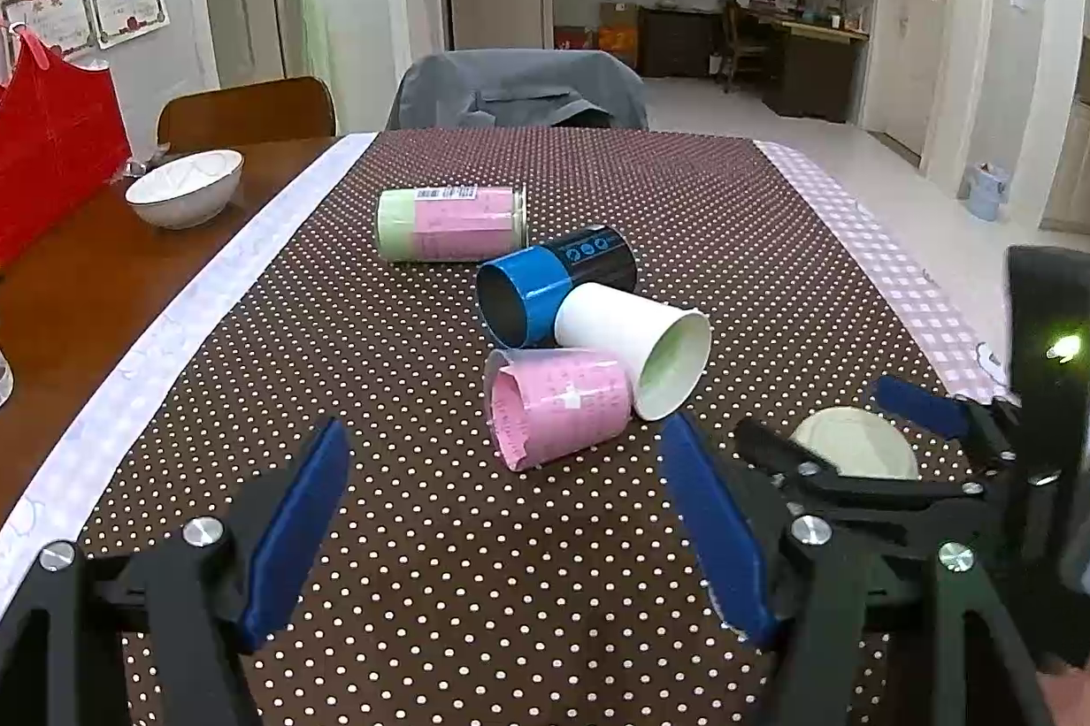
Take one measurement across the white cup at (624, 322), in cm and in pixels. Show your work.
Real size ~ 10.4 cm
Endpoints: (582, 284), (695, 387)
Size in pixels = sqrt((695 - 582)**2 + (387 - 284)**2) = 153 px
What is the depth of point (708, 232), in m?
0.534
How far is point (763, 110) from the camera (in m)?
3.531
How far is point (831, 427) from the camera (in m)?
0.184
